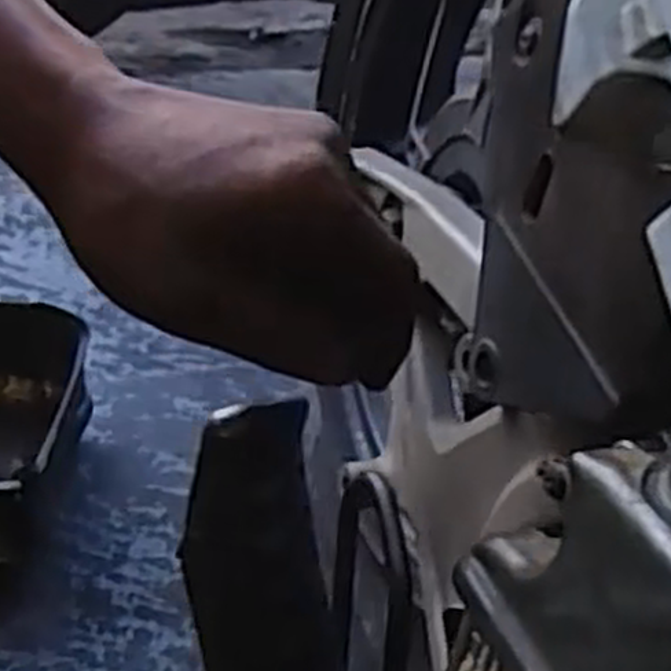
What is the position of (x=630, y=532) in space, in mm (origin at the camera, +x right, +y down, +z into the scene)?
(69, 47, 267)

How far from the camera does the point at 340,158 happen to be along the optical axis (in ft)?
1.147

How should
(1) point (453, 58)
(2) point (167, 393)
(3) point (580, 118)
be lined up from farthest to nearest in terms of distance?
(2) point (167, 393) > (1) point (453, 58) > (3) point (580, 118)

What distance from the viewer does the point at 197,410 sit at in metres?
0.824

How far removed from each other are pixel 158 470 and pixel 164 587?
4.10 inches

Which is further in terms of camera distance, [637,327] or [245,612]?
[637,327]

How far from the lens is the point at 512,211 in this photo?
40.0cm

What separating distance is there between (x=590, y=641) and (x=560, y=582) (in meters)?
0.019

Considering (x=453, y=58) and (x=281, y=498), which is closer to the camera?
(x=281, y=498)

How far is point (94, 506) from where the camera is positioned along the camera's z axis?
0.743 metres

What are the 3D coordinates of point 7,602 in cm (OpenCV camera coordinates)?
(-20.9, 17.0, 66.9)

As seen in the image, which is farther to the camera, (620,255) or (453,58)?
(453,58)

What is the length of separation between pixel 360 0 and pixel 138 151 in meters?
0.412

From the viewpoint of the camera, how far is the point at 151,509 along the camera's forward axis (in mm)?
747

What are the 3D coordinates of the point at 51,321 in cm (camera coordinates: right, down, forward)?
(-19.5, -1.1, 74.5)

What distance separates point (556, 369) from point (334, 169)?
10.1 centimetres

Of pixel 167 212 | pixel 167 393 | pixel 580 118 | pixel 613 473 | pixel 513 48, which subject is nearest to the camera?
pixel 580 118

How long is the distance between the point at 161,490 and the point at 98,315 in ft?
0.640

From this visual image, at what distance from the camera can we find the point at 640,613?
0.260 m

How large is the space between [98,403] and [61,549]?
14.2cm

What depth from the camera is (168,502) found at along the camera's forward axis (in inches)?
29.69

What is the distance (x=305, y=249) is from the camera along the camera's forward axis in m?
0.339

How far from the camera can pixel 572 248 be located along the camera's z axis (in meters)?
0.380
